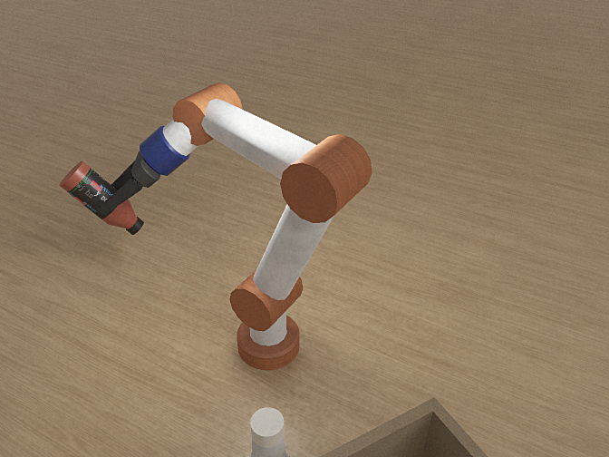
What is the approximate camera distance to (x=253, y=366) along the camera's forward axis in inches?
32.56

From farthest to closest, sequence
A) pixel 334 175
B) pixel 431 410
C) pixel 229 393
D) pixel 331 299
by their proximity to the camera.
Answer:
pixel 331 299, pixel 229 393, pixel 334 175, pixel 431 410

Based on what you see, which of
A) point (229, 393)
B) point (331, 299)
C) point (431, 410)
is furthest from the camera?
point (331, 299)

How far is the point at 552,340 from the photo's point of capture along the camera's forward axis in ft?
2.908

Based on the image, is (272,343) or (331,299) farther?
(331,299)

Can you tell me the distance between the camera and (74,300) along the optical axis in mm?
943

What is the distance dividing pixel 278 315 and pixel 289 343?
0.254ft

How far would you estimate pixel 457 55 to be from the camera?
1.968 m

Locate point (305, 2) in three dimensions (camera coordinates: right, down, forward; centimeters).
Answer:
(0.6, -103.7, 253.2)

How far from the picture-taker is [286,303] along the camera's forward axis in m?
0.780

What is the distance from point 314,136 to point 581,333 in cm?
80.6

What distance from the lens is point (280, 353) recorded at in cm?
81.3

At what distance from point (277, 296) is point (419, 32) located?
1743 millimetres

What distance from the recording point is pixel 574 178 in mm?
1295

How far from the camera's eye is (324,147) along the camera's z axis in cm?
60.8

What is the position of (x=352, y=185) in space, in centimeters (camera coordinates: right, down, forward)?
(5.2, -4.7, 60.2)

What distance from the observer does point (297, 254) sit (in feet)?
2.246

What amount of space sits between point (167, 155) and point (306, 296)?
33.5cm

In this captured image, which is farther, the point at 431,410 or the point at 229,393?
the point at 229,393

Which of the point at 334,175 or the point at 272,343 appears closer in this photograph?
the point at 334,175

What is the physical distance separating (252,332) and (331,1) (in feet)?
6.937

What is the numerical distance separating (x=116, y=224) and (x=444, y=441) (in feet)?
2.079

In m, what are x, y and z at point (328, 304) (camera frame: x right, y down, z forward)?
(0.041, 0.130, 0.945)
